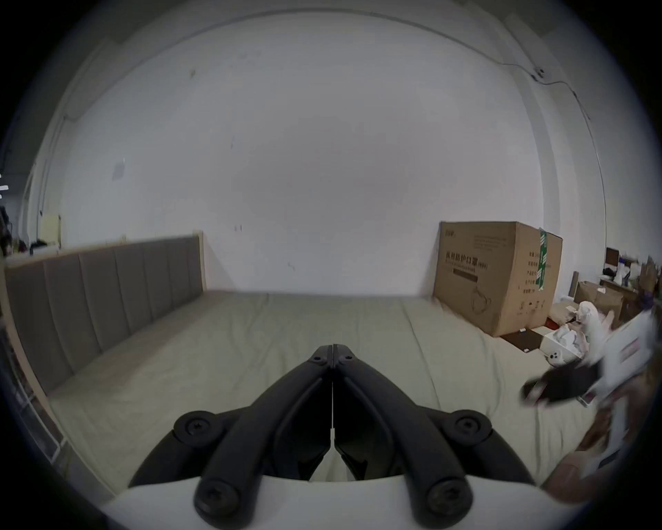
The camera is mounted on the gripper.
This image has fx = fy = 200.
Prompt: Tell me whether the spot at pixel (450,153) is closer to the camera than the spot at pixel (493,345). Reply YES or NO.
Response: NO.

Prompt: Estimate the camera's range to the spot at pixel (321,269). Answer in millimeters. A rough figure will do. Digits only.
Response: 1139

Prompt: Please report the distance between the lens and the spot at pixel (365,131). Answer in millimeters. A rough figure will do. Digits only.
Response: 1004

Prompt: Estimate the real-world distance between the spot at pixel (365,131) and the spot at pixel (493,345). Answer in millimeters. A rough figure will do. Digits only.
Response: 1283

